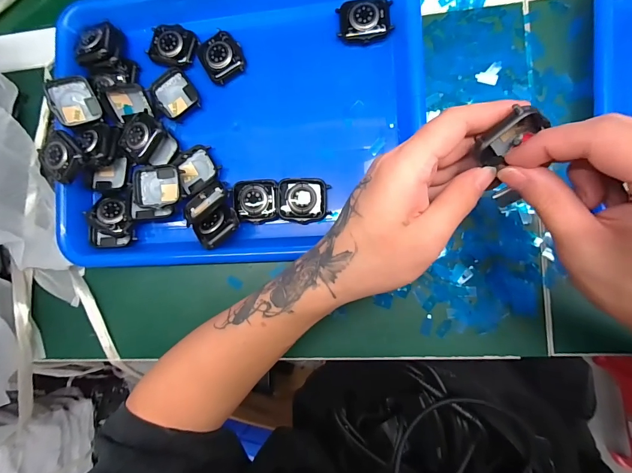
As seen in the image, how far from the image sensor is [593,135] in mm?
153

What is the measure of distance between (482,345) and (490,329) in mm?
15

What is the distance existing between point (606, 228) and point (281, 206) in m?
0.216

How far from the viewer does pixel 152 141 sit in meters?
0.310

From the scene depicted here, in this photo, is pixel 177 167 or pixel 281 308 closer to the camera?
pixel 281 308

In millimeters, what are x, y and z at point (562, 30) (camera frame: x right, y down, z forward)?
(207, -174, 287)

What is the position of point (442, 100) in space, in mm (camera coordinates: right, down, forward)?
(110, -119, 297)

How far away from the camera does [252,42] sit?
31.6cm

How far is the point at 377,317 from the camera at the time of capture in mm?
297

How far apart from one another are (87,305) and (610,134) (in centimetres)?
40.4

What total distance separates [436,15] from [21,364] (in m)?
0.515

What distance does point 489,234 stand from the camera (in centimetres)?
29.0

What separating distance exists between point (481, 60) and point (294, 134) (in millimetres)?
174

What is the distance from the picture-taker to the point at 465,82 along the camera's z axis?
295 mm

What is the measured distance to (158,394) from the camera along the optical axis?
0.837 ft

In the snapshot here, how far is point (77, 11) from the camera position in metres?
0.319

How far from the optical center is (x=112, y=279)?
1.133ft

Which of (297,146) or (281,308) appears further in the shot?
(297,146)

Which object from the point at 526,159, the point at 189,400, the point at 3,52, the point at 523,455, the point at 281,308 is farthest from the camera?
the point at 3,52

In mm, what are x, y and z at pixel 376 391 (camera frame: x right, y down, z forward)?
(75, 191, 417)

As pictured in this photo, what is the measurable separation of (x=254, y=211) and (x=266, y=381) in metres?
0.667

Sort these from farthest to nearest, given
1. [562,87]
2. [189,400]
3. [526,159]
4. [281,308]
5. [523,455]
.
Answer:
1. [523,455]
2. [562,87]
3. [189,400]
4. [281,308]
5. [526,159]

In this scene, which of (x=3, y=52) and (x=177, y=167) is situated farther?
(x=3, y=52)
